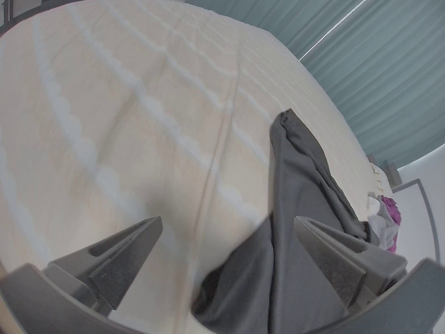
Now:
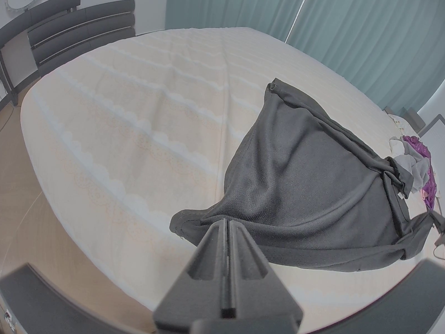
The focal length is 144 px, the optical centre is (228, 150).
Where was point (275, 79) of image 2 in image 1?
[290, 110]
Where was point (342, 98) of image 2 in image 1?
[341, 143]
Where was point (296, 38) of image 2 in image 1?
[311, 60]
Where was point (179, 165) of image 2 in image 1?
hidden
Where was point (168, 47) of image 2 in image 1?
[174, 23]
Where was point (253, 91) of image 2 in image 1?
[260, 121]
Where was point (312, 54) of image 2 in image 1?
[321, 81]
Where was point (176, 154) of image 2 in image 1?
[126, 219]
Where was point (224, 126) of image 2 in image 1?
[209, 178]
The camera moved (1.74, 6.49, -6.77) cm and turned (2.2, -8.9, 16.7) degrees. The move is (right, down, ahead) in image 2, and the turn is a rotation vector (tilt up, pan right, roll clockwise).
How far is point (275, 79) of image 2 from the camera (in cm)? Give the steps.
Match in image 1: (290, 110)
Lens distortion: too large to triangulate
Depth ≈ 30.1 cm
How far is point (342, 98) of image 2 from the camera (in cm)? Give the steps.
Match in image 1: (341, 143)
Lens distortion: too large to triangulate
Depth ≈ 47.8 cm
